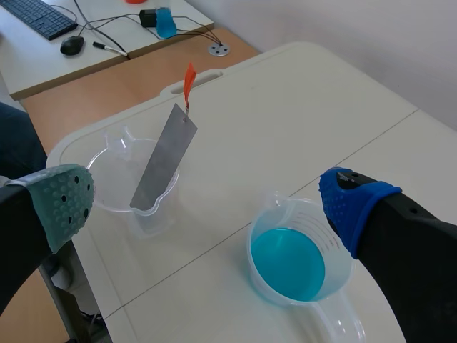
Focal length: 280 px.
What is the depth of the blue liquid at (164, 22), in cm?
90.2
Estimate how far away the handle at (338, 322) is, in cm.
22.6
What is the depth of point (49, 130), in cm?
71.4
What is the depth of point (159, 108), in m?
0.447
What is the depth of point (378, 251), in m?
0.085
